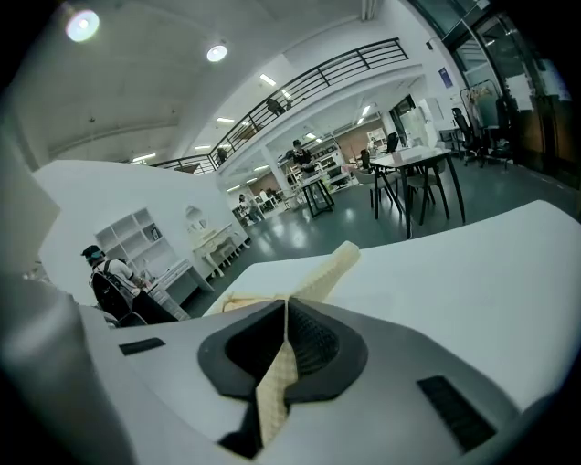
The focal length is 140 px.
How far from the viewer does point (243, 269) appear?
8.033 feet

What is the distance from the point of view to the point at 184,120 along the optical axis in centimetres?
401.1

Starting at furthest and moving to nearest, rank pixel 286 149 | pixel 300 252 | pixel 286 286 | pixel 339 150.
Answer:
pixel 286 149
pixel 339 150
pixel 300 252
pixel 286 286

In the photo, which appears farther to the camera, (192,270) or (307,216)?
(307,216)

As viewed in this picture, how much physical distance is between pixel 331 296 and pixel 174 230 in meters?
3.02

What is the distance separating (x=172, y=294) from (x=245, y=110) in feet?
27.25

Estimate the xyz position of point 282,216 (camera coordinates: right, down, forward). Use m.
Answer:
(-0.269, -0.569, 4.734)

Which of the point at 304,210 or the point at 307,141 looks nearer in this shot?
the point at 304,210

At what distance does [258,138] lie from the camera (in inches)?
156.38

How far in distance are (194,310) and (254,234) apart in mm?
2770

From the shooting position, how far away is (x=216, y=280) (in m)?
2.56

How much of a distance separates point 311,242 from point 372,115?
652.5 centimetres

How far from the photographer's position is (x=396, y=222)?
1.51 metres

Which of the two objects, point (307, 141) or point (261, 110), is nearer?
point (261, 110)

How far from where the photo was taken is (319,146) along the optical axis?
3.94 m

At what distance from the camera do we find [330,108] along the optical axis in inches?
124.46

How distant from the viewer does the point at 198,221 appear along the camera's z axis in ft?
9.08

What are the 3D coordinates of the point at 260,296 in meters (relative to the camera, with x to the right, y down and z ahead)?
(-0.082, 0.178, 0.360)

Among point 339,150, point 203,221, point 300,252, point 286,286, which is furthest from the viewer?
point 339,150

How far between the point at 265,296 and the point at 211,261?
2623mm

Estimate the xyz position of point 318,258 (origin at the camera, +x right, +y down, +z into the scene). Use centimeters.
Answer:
(9.1, 8.7, 44.3)

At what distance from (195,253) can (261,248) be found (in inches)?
55.49

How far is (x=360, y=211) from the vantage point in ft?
7.46
